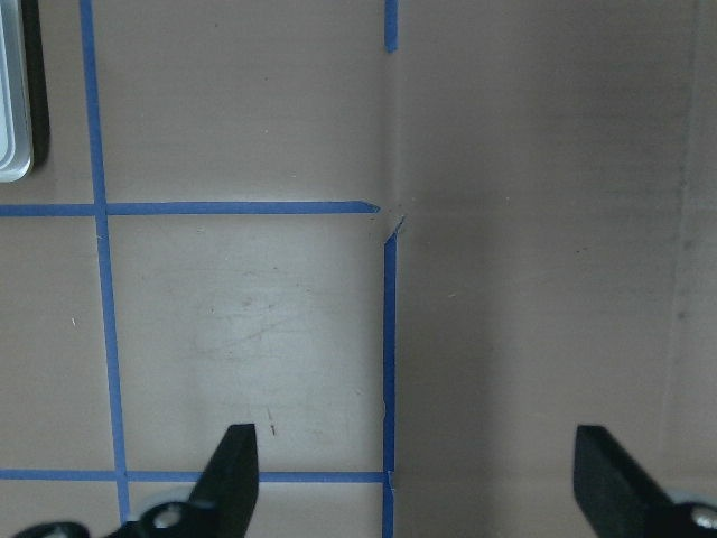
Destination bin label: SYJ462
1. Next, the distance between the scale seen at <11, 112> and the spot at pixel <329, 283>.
0.271 m
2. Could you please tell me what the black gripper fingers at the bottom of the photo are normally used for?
Grasping and holding objects
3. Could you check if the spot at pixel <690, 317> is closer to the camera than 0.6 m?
yes
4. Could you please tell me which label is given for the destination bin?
SYJ462
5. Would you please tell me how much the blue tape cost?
I'm sorry, but the photo can't tell me what the tape cost.
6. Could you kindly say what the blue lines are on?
A flat, brownish-grey surface
